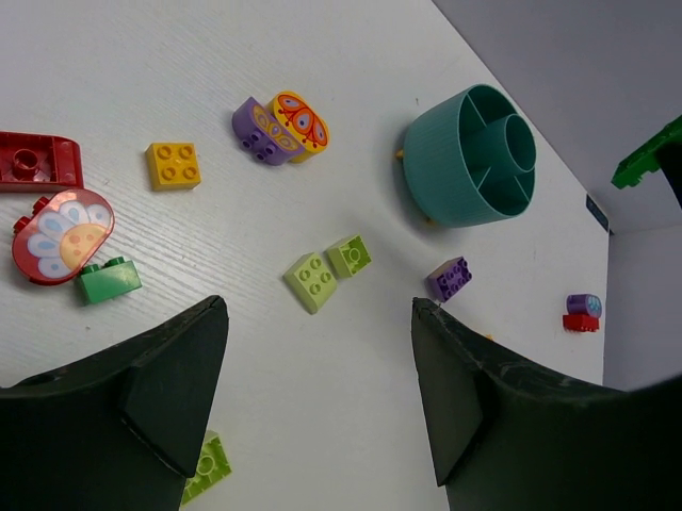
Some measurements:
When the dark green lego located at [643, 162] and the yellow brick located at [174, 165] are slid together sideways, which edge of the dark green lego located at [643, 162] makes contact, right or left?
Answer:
left
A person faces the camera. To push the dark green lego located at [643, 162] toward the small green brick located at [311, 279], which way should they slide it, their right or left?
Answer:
right
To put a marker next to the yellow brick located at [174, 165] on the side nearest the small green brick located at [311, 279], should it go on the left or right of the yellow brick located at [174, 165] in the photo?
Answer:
right
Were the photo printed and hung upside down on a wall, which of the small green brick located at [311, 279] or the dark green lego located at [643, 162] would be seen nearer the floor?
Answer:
the dark green lego
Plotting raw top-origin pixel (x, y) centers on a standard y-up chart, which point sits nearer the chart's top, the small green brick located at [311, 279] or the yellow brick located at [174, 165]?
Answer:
the small green brick
